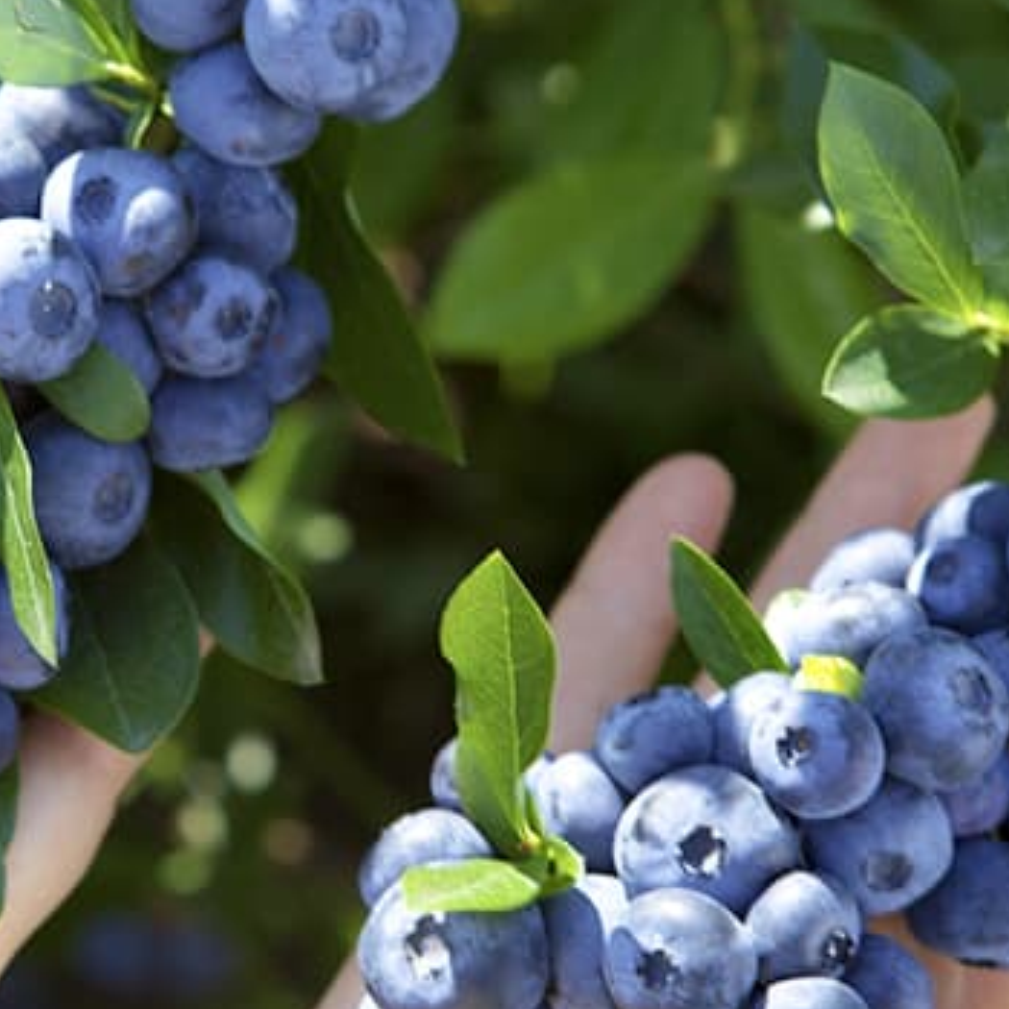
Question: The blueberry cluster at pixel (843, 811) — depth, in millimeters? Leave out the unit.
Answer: 370

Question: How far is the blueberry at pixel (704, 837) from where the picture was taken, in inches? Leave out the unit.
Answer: 14.5

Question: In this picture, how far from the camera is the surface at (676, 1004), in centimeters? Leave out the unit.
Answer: 36.3

